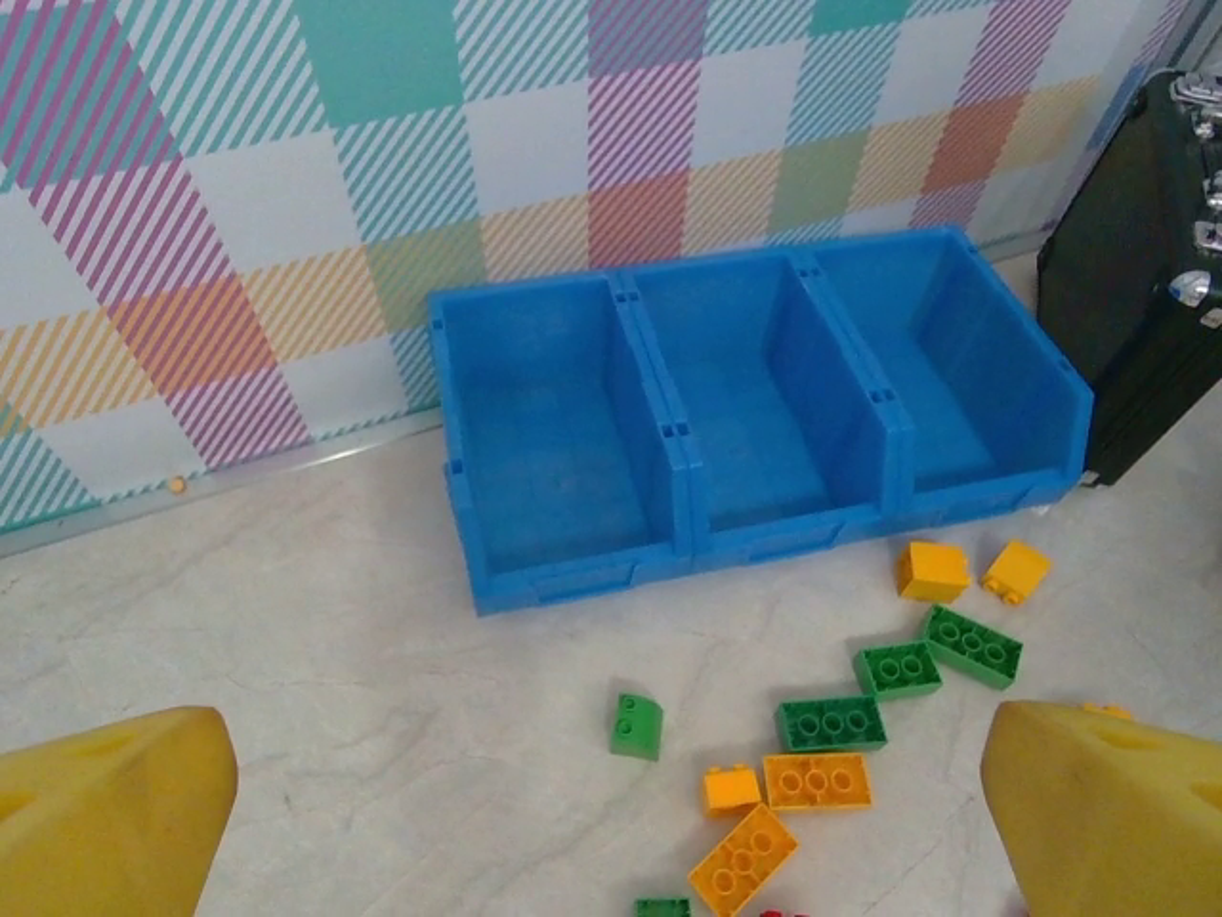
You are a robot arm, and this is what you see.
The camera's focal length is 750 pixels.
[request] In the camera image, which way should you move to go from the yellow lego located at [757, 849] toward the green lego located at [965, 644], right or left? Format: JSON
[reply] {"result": "right"}
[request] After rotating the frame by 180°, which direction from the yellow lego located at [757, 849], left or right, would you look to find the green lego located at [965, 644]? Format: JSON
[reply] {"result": "left"}
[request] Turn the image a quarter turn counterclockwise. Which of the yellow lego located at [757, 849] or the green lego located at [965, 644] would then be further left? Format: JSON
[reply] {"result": "the green lego"}
